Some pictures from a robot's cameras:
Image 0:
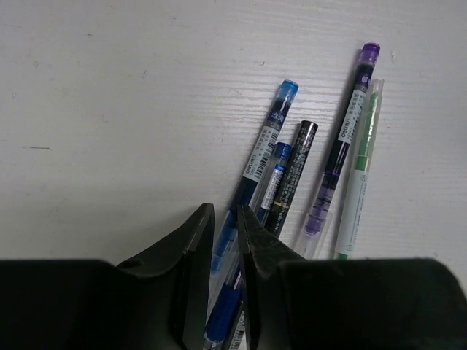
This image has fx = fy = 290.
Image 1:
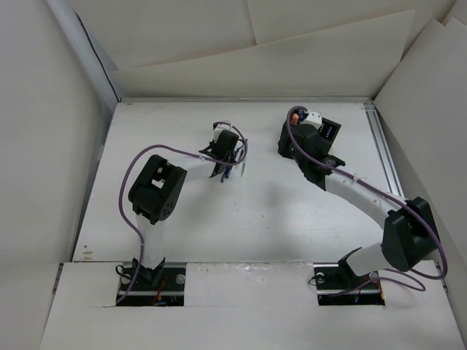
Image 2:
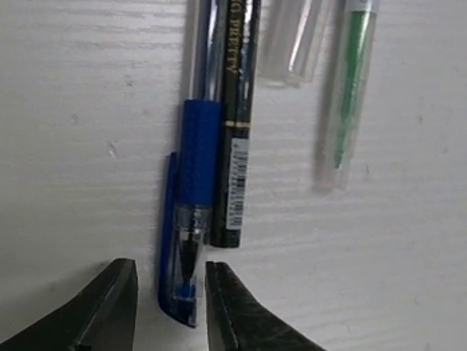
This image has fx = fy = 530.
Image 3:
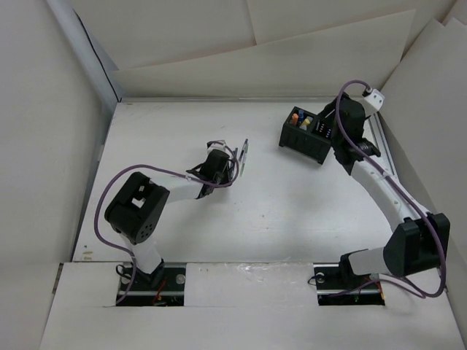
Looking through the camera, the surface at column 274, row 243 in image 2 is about 16.4 cm away.
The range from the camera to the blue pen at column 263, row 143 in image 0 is 15.5 cm.
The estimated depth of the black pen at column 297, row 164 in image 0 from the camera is 15.5 cm.
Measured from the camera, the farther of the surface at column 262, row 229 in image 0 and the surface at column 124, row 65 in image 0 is the surface at column 124, row 65 in image 0.
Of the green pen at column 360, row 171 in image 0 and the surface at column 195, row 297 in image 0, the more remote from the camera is the green pen at column 360, row 171 in image 0.
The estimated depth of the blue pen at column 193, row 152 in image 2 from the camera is 14.7 cm.
